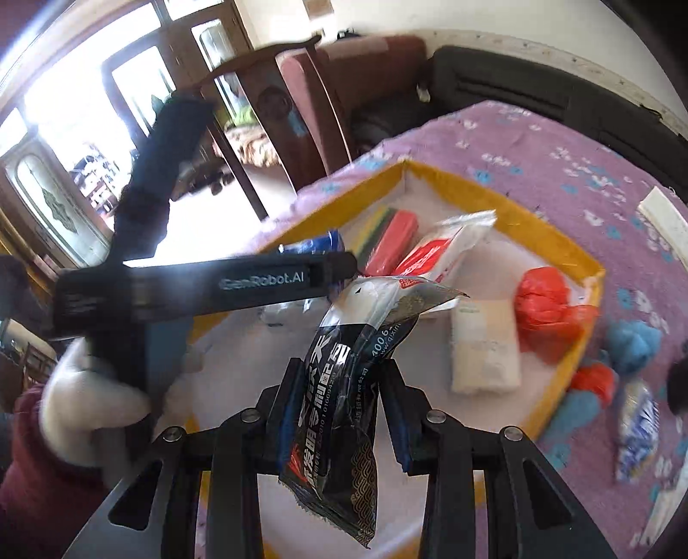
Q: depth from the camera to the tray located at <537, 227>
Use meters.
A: 0.173 m.
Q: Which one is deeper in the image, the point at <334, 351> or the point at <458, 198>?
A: The point at <458, 198>.
